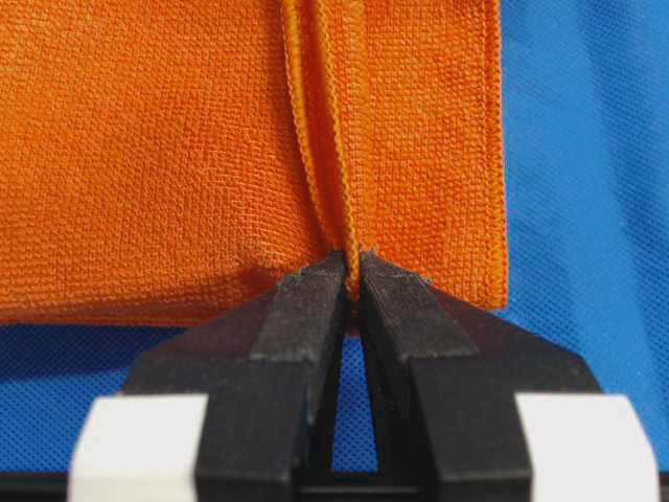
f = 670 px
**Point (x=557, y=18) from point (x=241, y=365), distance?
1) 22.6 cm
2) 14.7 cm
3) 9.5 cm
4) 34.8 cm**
2

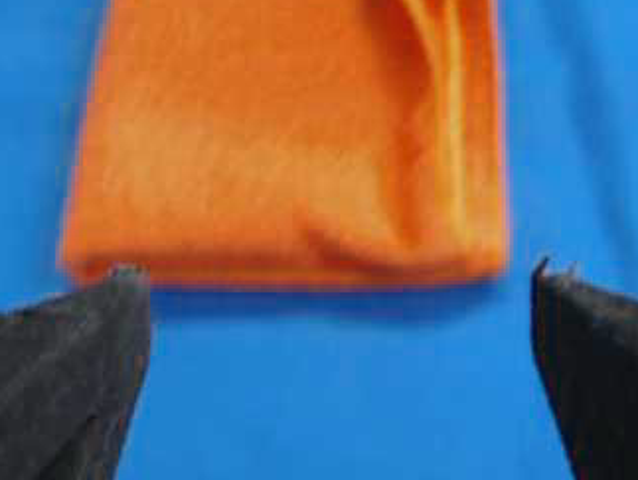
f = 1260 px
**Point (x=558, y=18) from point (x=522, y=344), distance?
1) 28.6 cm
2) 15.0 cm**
2

